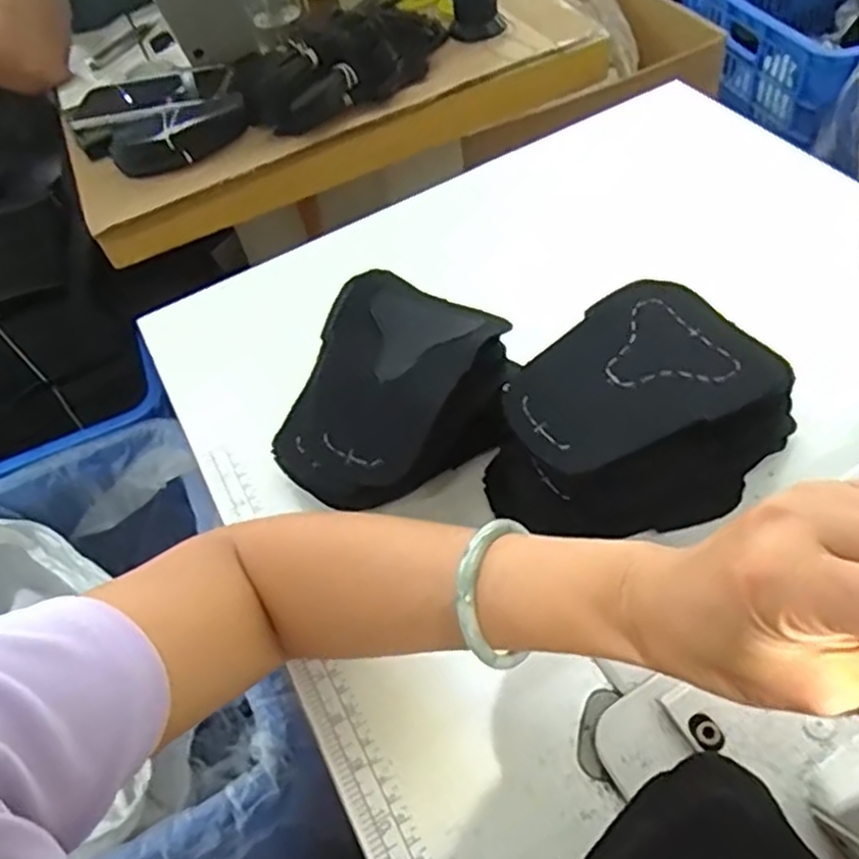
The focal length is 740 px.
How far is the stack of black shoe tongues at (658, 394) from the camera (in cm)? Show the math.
Endpoints: (503, 408), (791, 408)
Physical span ≈ 16.6 cm
Span in pixels = 791 − 503 = 288 px
Depth = focal length × physical span / span in pixels = 740 × 16.6 / 288 = 42.7 cm
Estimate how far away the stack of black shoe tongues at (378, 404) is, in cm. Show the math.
Endpoints: (431, 295), (337, 510)
Physical span ≈ 14.5 cm
Span in pixels = √((431 − 337)² + (510 − 295)²) = 235 px
Depth = focal length × physical span / span in pixels = 740 × 14.5 / 235 = 45.7 cm
